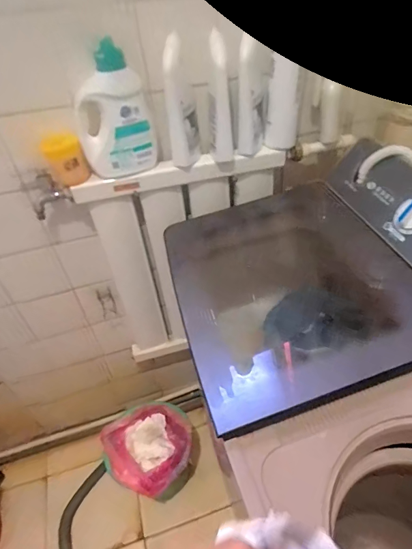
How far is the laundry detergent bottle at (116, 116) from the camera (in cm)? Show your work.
Opposite edges: (102, 37), (136, 174)
Actual size ~ 27.6 cm
Apparent size = sqrt((136 - 102)**2 + (174 - 37)**2) = 141 px
Focal length ~ 380 px
Distance from the camera = focal length * actual size / apparent size = 380 * 27.6 / 141 = 74.4 cm
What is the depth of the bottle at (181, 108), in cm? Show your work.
Opposite edges: (172, 32), (188, 167)
Actual size ~ 27.8 cm
Apparent size = sqrt((188 - 172)**2 + (167 - 32)**2) = 136 px
Distance from the camera = focal length * actual size / apparent size = 380 * 27.8 / 136 = 77.7 cm
